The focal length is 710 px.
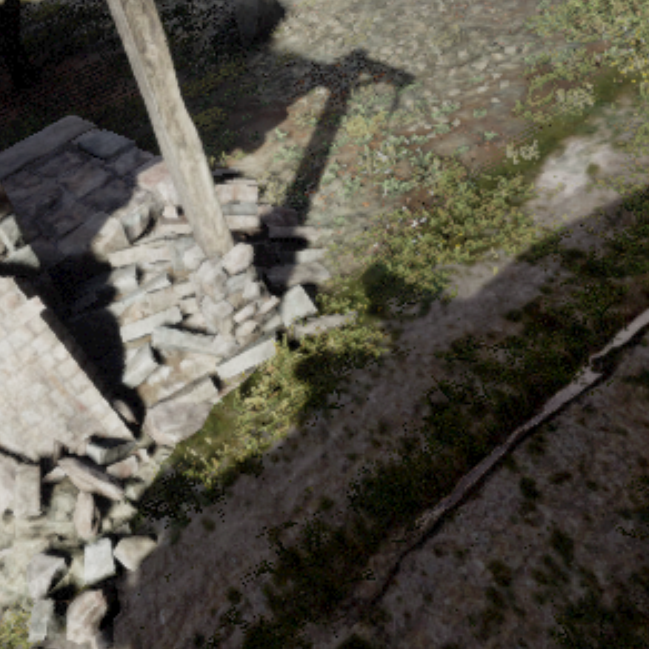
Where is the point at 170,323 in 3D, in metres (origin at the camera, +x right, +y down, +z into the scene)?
(-1.67, -0.05, 7.53)

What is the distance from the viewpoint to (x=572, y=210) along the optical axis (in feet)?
25.3

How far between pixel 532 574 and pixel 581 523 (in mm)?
538

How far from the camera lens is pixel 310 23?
13.0 m

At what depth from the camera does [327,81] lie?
11217 millimetres

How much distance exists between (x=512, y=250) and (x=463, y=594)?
3532 mm

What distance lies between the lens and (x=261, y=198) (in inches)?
374

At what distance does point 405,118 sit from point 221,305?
4.30m

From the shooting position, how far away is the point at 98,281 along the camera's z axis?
26.2ft

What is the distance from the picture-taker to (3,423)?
6.90m

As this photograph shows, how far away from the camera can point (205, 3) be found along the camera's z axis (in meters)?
15.6

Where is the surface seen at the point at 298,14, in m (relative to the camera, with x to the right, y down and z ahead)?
(-0.53, -6.13, 13.36)

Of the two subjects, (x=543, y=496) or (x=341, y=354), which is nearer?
(x=543, y=496)

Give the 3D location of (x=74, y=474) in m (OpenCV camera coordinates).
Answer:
(-2.28, 1.32, 6.46)

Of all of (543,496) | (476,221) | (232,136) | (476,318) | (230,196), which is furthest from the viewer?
(232,136)

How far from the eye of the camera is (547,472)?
5.89 meters

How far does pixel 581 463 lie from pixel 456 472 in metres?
0.96

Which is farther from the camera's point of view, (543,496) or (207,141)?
(207,141)

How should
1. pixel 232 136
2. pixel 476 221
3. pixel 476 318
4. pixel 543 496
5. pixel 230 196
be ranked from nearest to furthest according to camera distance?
1. pixel 543 496
2. pixel 476 318
3. pixel 476 221
4. pixel 230 196
5. pixel 232 136

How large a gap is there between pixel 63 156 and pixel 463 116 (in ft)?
18.5

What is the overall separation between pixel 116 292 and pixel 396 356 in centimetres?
325

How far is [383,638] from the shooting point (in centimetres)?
537

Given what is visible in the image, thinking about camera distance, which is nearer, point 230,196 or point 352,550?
point 352,550
